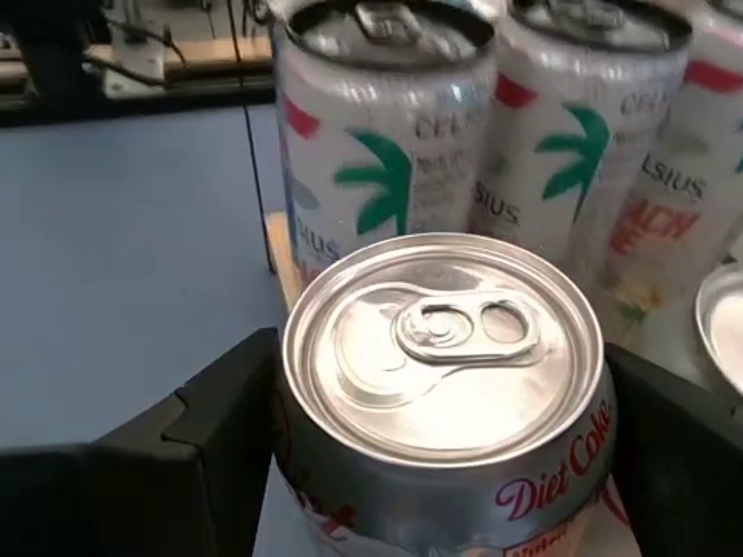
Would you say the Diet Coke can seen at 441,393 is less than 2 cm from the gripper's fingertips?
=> nope
